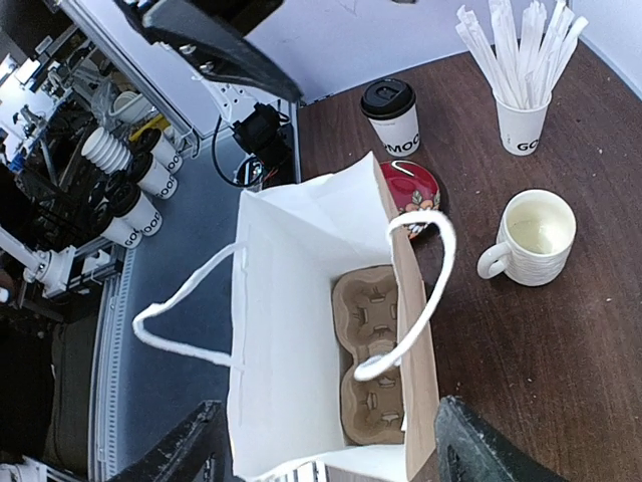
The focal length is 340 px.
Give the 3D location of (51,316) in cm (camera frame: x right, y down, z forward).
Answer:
(-212.2, 60.5, 199.1)

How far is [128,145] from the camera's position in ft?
2.732

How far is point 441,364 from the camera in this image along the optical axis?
1.288ft

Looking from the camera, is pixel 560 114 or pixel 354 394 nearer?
pixel 354 394

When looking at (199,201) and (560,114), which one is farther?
(199,201)

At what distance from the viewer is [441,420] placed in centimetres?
8.4

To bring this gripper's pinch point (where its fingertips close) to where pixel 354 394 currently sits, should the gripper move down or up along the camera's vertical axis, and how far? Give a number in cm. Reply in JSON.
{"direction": "down", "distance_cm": 13.3}

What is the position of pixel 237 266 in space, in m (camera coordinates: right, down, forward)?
(-0.063, 0.020, 0.237)

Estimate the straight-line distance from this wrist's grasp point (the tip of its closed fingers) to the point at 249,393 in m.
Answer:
0.136

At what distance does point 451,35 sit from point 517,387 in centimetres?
72.7

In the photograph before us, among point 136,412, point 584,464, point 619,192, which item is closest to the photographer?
point 584,464

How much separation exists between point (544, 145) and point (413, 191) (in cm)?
24.2

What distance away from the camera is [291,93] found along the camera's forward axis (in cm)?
13.6

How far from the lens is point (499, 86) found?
403 millimetres

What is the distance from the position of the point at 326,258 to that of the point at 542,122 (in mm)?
374

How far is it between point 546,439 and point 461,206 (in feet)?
1.133

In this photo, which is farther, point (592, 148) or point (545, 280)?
point (592, 148)

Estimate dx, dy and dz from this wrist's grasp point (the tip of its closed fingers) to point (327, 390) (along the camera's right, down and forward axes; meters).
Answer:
(0.000, 0.110, 0.255)

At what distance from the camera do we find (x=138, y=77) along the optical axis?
0.665 meters

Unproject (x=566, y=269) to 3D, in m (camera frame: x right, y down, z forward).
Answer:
(0.321, 0.042, 0.377)

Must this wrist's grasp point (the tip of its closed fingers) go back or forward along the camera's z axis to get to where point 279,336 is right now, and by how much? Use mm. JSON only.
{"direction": "forward", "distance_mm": 172}

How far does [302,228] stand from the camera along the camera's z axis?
0.308 m

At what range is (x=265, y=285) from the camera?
0.847 feet

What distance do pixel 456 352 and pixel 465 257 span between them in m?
0.132

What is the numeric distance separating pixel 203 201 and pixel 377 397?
54.6 centimetres

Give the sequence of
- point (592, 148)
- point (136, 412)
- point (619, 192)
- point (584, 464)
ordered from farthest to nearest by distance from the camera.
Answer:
point (136, 412), point (592, 148), point (619, 192), point (584, 464)

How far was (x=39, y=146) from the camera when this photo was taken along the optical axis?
267.6 centimetres
